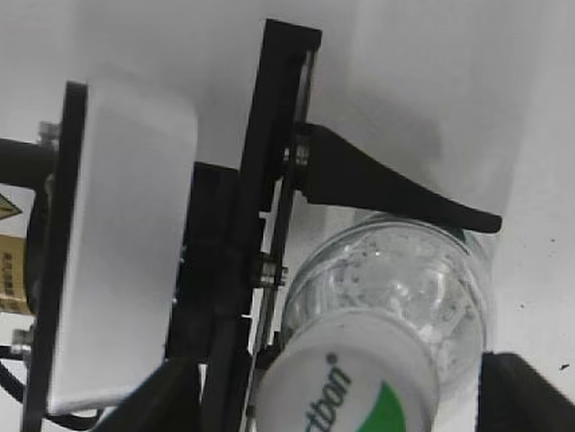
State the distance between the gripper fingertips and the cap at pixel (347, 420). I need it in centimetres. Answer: 1.1
